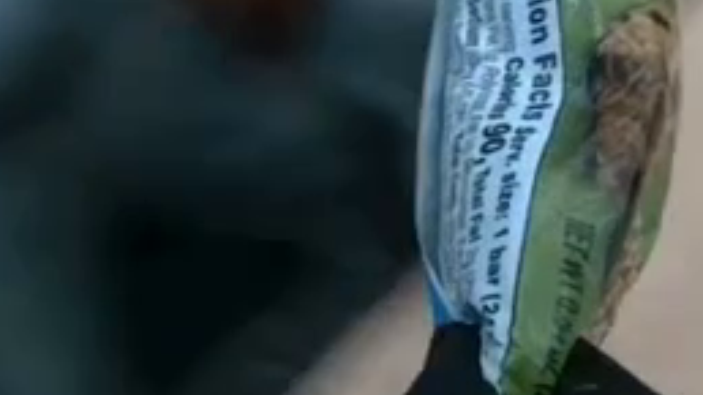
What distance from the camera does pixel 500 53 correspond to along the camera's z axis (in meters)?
0.101

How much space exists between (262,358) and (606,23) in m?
0.129

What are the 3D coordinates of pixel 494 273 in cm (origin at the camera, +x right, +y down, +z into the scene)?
(1.5, 0.8, 9.3)

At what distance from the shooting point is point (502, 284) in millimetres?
92

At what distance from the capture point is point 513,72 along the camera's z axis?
0.098 metres

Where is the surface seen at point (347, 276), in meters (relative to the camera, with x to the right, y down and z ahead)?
(0.000, 0.019, 0.208)

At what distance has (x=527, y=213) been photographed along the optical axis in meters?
0.093

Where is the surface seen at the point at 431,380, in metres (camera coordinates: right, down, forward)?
(0.008, 0.018, 0.087)

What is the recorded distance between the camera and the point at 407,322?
0.201 metres

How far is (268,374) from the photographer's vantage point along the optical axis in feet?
0.653

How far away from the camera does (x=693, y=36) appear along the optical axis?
0.761ft

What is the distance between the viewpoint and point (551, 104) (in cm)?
9.4

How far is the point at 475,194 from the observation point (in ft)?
0.318
